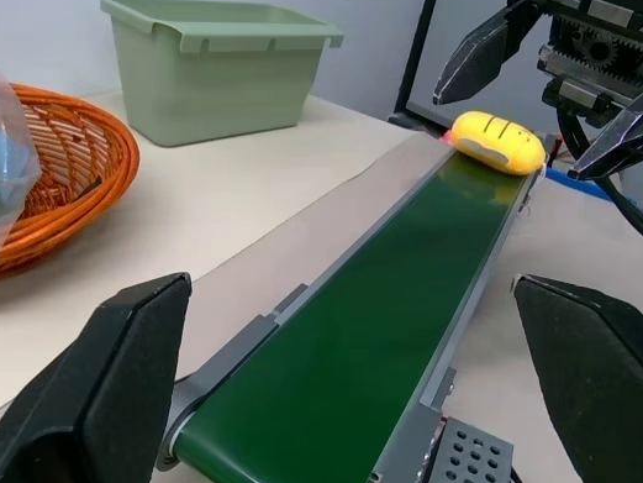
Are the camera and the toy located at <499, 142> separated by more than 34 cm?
yes

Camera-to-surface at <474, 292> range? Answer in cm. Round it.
It's about 31 cm away.

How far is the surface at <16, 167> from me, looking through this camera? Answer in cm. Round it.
Roughly 32 cm from the viewpoint.

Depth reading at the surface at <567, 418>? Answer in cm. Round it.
8 cm, roughly.

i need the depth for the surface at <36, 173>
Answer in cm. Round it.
33 cm.

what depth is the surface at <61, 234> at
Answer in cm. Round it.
Its depth is about 32 cm.

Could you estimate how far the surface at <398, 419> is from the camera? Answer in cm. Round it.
22 cm or so.

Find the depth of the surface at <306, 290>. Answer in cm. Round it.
Looks like 28 cm.

